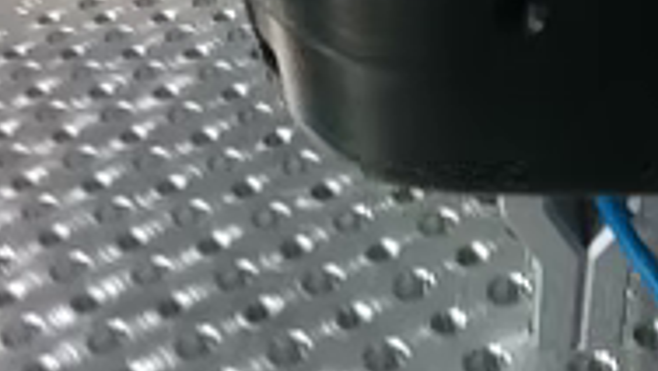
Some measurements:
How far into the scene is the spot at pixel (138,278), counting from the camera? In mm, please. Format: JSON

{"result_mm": 243}

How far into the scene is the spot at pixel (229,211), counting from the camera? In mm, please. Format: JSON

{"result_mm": 253}

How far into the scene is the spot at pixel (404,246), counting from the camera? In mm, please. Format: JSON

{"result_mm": 228}

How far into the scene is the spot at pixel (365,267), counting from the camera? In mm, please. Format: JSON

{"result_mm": 226}

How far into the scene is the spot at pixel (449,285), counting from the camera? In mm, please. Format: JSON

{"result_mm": 215}

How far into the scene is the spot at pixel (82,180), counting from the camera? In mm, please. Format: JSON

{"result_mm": 277}

